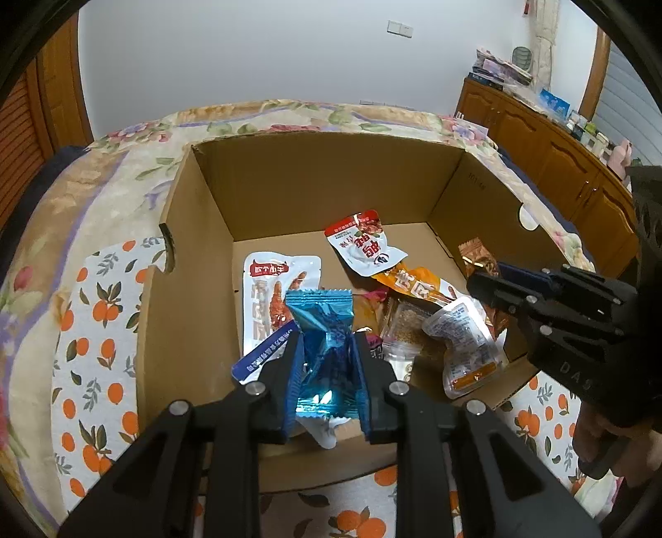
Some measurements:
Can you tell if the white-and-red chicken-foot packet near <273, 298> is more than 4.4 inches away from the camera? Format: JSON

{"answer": true}

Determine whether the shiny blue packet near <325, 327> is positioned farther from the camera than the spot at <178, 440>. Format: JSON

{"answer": true}

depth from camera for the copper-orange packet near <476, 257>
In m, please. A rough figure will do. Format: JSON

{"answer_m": 0.15}

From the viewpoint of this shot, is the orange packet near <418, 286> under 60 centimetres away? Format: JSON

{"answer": true}

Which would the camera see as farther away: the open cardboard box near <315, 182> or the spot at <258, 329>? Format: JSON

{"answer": "open cardboard box near <315, 182>"}

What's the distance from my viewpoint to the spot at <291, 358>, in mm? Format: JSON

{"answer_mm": 98}

